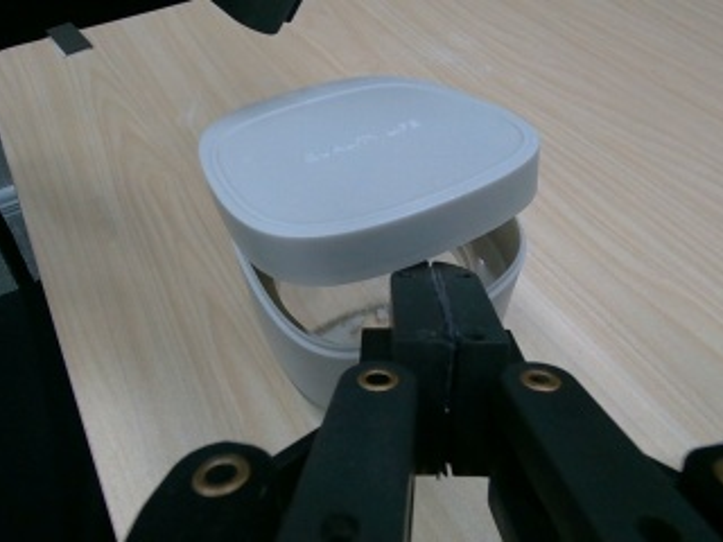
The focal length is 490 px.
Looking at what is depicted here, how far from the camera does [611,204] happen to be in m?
0.274

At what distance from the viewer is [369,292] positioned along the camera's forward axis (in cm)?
24.2

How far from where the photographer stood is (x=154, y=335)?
0.769ft

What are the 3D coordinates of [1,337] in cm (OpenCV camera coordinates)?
(-23.4, 4.3, 33.0)

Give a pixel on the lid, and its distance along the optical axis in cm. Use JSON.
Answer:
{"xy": [371, 170], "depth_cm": 9.5}

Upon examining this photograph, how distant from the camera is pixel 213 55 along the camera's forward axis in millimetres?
377

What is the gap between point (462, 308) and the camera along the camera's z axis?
87 mm

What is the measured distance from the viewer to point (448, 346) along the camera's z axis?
0.077 meters

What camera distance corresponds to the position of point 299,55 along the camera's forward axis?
375 mm

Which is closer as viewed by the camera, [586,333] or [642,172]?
[586,333]

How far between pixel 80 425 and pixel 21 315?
0.328 ft

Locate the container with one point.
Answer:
(385,317)

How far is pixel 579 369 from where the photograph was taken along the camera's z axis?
0.214 m

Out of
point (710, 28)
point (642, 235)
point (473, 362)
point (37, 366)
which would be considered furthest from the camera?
point (710, 28)

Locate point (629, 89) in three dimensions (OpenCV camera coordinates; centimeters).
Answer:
(19.3, -13.1, 34.2)

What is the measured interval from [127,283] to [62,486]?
12.4 centimetres

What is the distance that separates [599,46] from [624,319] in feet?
0.848

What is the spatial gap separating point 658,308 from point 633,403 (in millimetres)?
55

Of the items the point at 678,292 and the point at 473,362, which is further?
the point at 678,292
